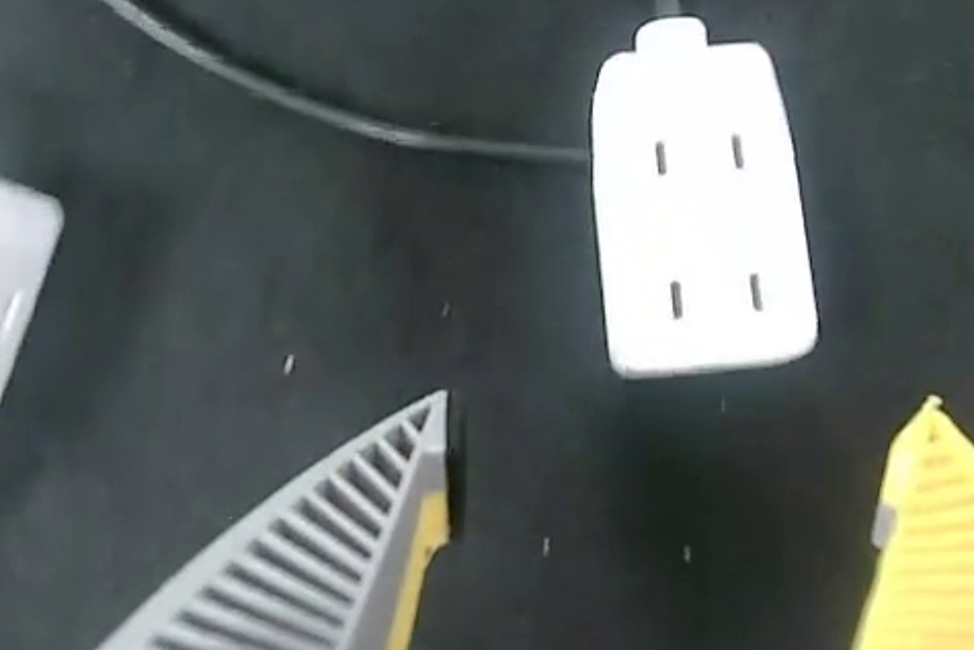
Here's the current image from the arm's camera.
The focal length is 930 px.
check: width of the white outlet socket < 3 inches? Answer yes or no.
yes

